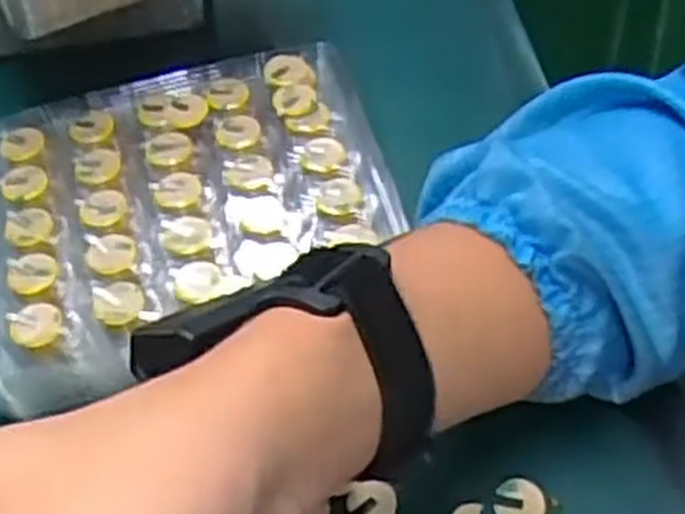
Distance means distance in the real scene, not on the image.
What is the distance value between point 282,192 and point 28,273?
0.107 metres

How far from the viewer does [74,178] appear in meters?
0.415

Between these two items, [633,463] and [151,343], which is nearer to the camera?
[151,343]

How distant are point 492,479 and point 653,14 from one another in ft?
2.217

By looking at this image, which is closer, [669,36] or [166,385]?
[166,385]

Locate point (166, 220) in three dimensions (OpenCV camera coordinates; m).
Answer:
(-0.073, -0.015, 0.396)

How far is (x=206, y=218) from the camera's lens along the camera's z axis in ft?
1.293

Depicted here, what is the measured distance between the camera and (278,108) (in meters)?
0.428

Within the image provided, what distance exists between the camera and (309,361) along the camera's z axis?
25.4 centimetres

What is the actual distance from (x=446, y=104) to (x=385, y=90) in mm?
102

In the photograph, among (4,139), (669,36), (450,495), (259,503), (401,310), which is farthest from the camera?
(669,36)

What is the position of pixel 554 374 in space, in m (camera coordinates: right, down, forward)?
(0.072, 0.040, 0.324)

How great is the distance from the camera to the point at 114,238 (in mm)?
391

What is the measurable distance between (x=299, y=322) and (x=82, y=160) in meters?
0.196

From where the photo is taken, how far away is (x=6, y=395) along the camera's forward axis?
366mm

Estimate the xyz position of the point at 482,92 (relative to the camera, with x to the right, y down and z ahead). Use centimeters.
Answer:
(15.8, -18.5, 107.6)

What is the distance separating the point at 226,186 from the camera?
0.408m

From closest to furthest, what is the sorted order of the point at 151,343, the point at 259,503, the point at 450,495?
1. the point at 259,503
2. the point at 151,343
3. the point at 450,495

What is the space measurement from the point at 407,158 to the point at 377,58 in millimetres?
163

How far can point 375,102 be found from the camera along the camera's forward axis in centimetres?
100.3

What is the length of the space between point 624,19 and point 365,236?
0.615 meters

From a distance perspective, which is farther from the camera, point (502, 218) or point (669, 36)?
point (669, 36)

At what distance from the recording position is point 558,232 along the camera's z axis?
30.9 centimetres
